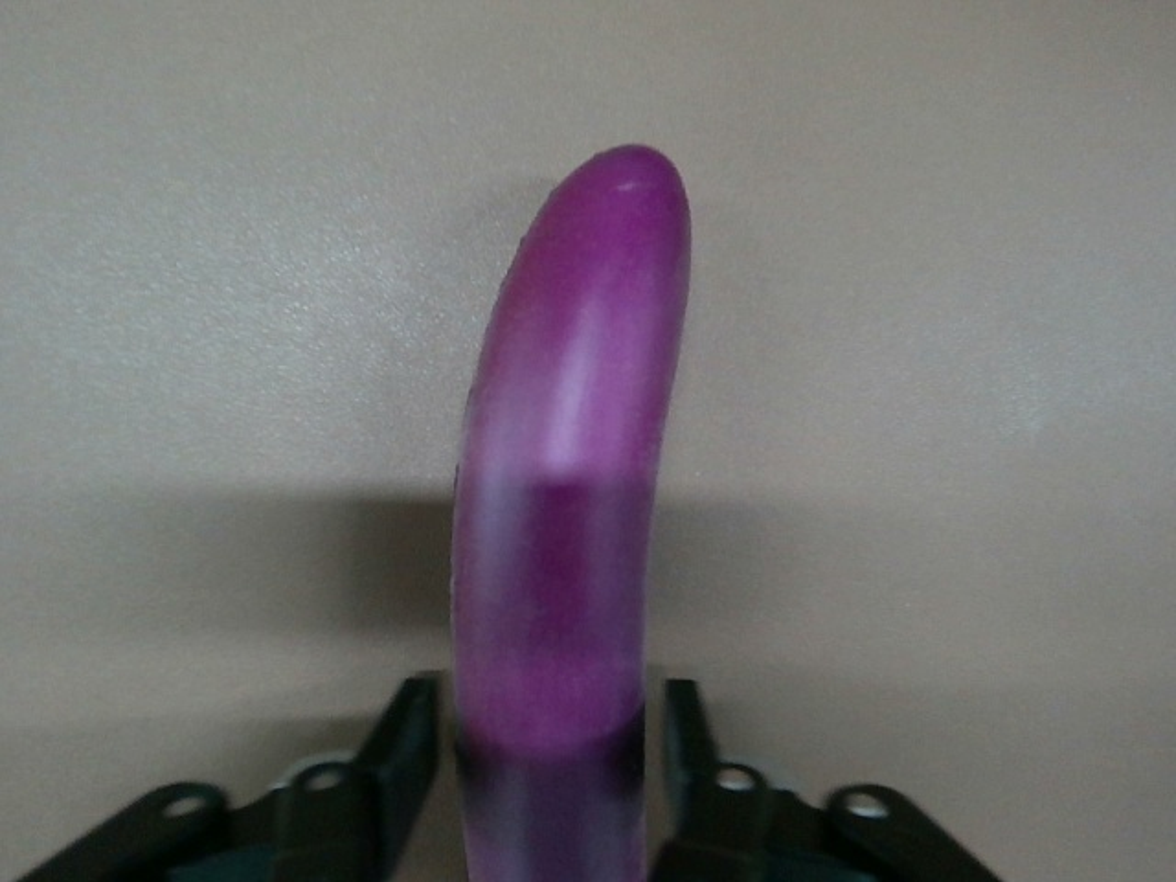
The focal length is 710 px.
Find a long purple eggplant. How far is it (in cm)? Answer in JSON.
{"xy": [570, 395], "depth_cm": 12.5}
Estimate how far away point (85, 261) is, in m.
0.142
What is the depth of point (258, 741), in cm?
15.1
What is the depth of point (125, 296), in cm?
14.4
